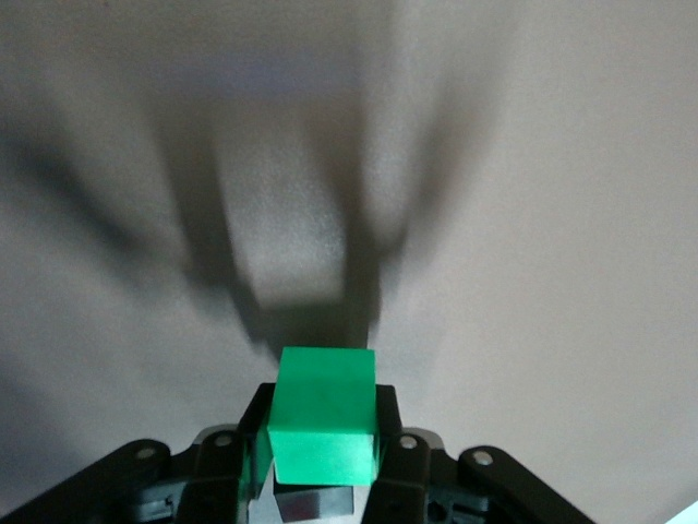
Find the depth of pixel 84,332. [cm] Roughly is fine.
15 cm.
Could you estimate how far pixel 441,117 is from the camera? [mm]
114 mm.
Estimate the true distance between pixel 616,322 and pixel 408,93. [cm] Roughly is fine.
14 cm.
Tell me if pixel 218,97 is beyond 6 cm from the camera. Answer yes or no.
Yes.
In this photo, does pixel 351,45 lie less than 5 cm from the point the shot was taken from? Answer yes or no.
No.
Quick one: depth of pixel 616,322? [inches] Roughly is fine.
7 in.
